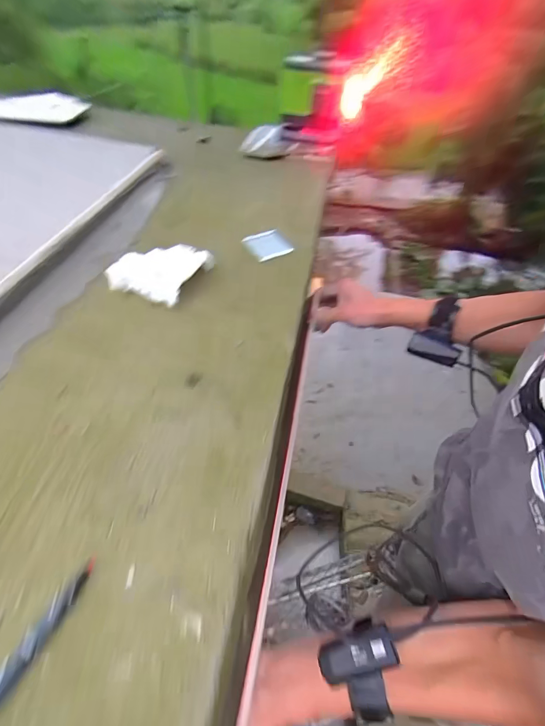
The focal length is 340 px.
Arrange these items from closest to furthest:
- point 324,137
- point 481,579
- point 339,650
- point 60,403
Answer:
point 60,403 → point 339,650 → point 481,579 → point 324,137

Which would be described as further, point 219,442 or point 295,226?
point 295,226

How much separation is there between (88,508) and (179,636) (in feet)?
0.294

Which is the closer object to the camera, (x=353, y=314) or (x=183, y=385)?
(x=183, y=385)

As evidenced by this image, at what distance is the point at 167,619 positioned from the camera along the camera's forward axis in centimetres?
17.7

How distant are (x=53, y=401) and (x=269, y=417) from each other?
165 millimetres

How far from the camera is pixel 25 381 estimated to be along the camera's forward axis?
269 millimetres

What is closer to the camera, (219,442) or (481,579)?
(219,442)

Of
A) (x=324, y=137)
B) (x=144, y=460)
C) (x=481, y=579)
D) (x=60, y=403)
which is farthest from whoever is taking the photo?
(x=324, y=137)

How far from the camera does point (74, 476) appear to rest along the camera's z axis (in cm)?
22.1

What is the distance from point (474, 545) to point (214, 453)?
1.086 feet

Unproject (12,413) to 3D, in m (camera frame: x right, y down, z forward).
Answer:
(-0.193, 0.037, 0.252)

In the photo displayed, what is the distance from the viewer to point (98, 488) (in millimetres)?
217

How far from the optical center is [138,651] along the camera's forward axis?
6.65 inches

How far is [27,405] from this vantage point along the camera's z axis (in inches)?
10.08

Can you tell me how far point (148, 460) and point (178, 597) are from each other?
0.277 ft

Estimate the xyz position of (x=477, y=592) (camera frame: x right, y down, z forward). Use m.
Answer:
(0.228, 0.255, 0.377)

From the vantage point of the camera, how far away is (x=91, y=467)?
0.740ft

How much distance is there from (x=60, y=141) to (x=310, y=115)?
0.422 meters

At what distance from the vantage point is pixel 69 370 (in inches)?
10.85

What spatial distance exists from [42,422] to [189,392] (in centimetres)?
10.6

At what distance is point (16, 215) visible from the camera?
2.414 feet

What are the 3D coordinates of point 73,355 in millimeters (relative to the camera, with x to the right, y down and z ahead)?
(-168, -6, 286)
